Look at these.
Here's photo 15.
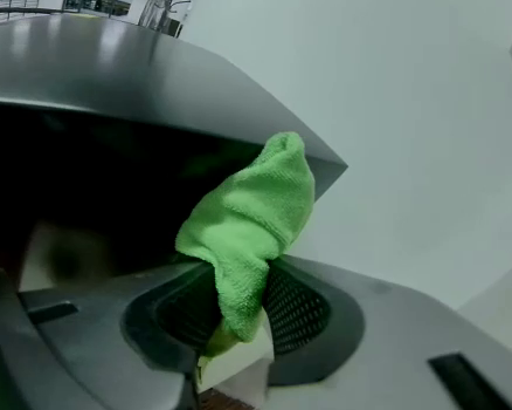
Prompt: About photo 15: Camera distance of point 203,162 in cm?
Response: 8.0 cm.

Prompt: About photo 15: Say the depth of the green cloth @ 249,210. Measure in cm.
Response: 9.2 cm.

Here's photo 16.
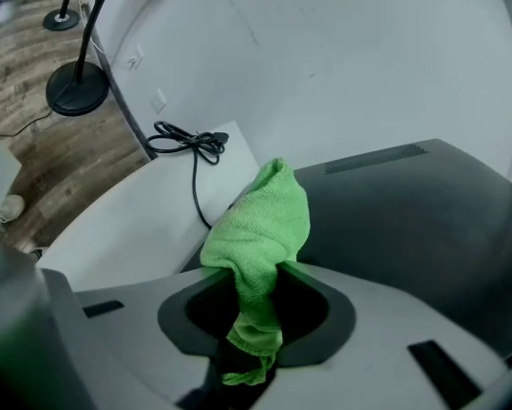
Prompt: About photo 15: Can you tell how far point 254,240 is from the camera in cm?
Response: 9.3 cm.

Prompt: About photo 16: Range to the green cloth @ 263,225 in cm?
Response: 9.7 cm.

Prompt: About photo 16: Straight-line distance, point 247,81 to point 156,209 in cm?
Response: 48.2 cm.

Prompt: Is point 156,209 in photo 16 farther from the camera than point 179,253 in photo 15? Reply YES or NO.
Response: YES.

